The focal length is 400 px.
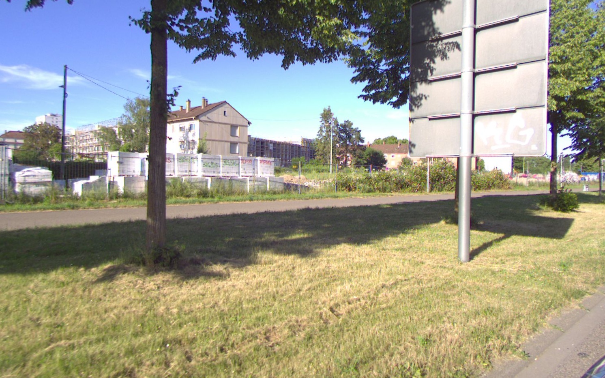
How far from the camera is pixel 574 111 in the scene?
17799 millimetres

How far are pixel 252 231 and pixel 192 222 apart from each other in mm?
2059

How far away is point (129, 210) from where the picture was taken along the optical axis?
43.6ft

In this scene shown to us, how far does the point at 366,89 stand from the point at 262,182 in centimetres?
843

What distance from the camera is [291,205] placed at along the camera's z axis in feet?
55.4

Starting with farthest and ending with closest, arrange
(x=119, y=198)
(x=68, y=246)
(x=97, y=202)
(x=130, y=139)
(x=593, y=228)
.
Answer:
(x=130, y=139) → (x=119, y=198) → (x=97, y=202) → (x=593, y=228) → (x=68, y=246)

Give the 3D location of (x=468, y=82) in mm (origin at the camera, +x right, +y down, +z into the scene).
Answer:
(2911, -1801, 7241)

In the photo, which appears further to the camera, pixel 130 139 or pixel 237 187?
pixel 130 139

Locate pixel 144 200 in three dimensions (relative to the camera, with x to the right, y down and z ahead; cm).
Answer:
(-620, 45, 1537)

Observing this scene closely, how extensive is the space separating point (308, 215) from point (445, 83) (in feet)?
21.6

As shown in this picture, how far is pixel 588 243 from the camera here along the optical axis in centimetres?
886

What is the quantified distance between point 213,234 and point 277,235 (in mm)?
1515

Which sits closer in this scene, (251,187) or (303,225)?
(303,225)

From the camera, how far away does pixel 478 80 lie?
7376 mm

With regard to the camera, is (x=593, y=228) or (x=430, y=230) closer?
(x=430, y=230)

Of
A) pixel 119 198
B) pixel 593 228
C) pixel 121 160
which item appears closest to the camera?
pixel 593 228

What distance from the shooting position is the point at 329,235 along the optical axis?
980 cm

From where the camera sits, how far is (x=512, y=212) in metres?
17.8

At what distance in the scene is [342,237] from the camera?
31.2ft

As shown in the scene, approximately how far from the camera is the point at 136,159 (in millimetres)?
18131

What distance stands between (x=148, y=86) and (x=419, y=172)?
28785 mm

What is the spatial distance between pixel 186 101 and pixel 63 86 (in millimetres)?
41285

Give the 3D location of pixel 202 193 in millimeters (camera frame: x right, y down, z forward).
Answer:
(-4598, 203, 18141)
